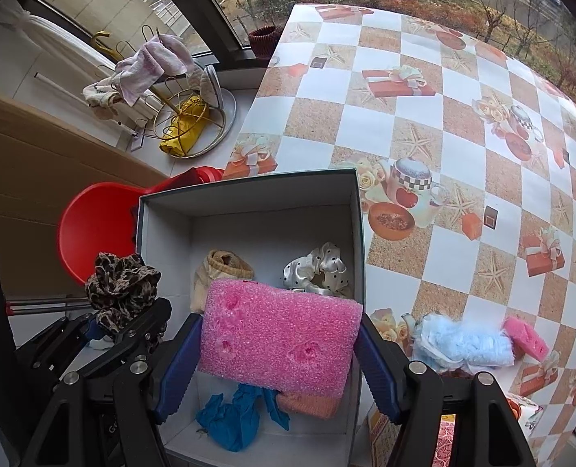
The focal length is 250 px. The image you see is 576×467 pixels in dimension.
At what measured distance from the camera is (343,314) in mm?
102

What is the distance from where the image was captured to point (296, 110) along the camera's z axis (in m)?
0.304

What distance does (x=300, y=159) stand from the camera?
0.294 m

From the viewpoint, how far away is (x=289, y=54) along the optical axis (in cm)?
32.3

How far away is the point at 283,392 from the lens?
223 millimetres

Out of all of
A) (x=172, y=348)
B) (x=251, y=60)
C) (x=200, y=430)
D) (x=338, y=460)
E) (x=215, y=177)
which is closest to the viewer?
(x=172, y=348)

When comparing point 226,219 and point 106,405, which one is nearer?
point 106,405

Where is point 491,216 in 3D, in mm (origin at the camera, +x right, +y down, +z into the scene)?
(248, -26, 231)

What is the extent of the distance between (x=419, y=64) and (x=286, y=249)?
1.102ft

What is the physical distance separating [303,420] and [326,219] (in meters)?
0.242

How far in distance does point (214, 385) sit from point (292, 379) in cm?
23.7

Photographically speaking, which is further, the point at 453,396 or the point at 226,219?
the point at 226,219

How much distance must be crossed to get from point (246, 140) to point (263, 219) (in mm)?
115

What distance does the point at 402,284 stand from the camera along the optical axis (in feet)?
0.812

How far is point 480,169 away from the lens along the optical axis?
24.1 centimetres

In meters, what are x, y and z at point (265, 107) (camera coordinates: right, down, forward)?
(-0.029, -0.176, 0.317)

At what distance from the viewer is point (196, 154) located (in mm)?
981

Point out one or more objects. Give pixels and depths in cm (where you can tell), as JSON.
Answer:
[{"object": "pink foam sponge", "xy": [280, 335], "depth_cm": 10.1}, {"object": "small pink sponge", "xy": [528, 337]}, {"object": "leopard scrunchie", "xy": [121, 287], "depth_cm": 13.1}, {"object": "white polka-dot scrunchie", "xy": [318, 268], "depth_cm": 23.5}, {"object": "blue cloth", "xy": [235, 417]}, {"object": "checked cloth", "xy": [439, 136], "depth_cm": 25.9}]
